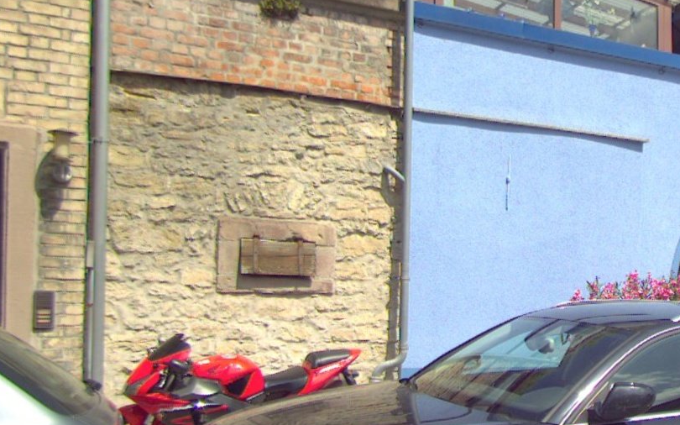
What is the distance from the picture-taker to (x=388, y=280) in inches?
295

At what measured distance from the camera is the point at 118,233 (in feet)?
22.8

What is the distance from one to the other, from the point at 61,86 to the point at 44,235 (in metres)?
1.02

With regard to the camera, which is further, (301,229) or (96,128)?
(301,229)

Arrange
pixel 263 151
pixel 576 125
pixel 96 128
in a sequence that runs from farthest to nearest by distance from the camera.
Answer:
pixel 576 125 → pixel 263 151 → pixel 96 128

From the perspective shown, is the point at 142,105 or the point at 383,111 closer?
the point at 142,105

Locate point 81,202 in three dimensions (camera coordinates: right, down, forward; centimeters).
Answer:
(-187, -4, 670)

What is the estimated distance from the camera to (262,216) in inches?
285

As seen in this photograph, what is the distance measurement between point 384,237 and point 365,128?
93 cm

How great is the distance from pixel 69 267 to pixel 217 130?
1.63m

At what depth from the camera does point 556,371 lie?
508cm

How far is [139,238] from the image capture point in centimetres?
707

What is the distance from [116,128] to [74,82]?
59 cm

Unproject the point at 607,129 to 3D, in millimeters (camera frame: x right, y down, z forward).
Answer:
(2768, -851, 8361)

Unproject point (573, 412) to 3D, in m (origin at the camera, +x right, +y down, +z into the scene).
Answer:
(1.00, 0.83, 3.42)

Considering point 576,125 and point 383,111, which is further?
point 576,125

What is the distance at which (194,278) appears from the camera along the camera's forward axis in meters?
7.12

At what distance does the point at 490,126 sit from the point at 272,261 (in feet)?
7.87

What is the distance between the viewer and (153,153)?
7.09 metres

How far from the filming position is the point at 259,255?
7199 mm

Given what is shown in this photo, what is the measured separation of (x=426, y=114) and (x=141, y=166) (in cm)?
250

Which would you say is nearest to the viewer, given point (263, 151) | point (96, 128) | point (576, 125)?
point (96, 128)

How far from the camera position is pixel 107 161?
7.02 metres
